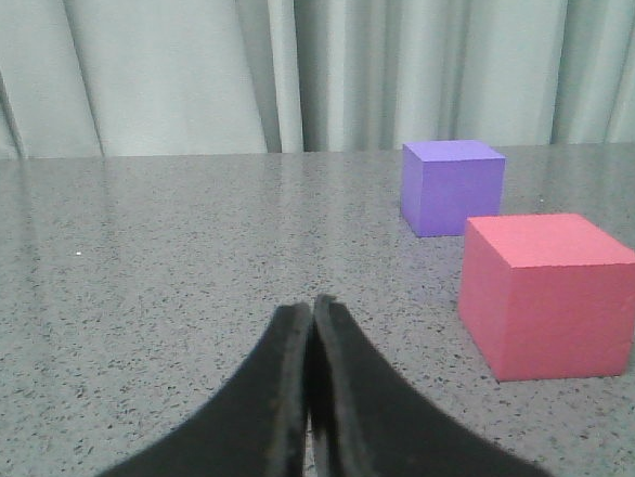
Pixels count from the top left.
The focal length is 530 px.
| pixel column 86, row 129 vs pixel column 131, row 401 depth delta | 15.0in |
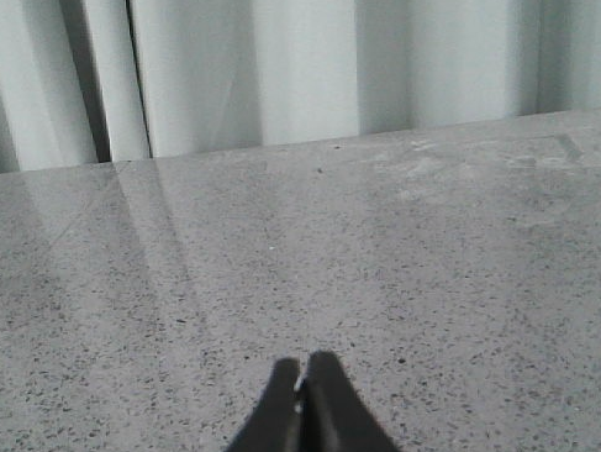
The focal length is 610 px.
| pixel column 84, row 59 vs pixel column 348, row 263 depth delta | 10.9in |
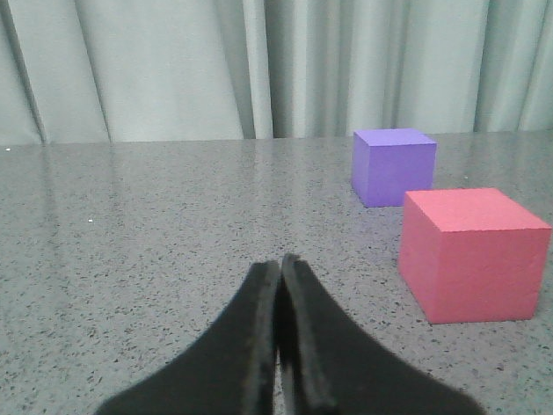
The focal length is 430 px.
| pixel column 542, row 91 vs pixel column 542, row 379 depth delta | 17.1in |
